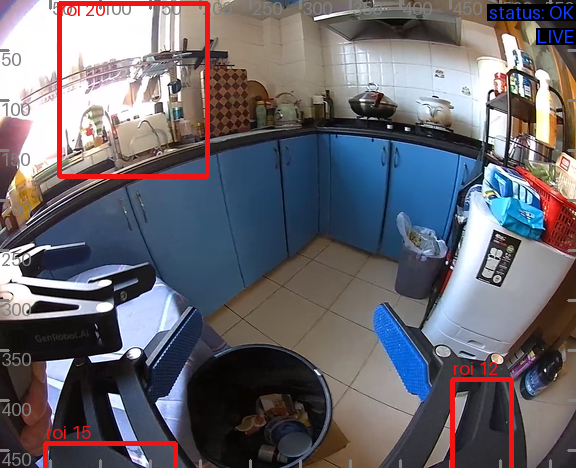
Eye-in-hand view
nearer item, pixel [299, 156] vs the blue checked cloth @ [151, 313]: The blue checked cloth @ [151, 313].
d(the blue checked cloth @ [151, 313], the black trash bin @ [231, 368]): 17.1 cm.
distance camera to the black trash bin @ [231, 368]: 34.8 cm.
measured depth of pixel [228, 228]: 94.7 cm.
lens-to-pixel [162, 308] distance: 31.3 cm.
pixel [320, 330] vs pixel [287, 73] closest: Pixel [320, 330].
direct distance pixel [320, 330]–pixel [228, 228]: 61.6 cm.
